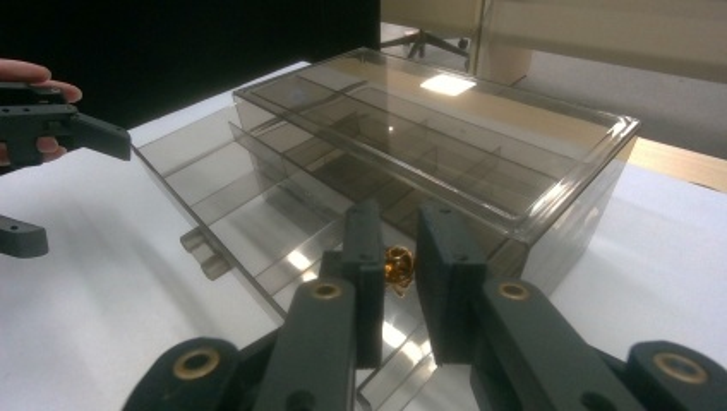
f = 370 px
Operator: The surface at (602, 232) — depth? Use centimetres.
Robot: 28.2 centimetres or so.
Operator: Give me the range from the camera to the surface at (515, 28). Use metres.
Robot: It's 1.463 metres away.
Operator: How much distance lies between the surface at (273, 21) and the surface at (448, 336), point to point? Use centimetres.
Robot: About 108.2 centimetres apart.
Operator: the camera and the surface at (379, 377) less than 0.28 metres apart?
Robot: Yes.
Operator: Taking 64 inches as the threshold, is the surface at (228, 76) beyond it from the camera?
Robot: No.
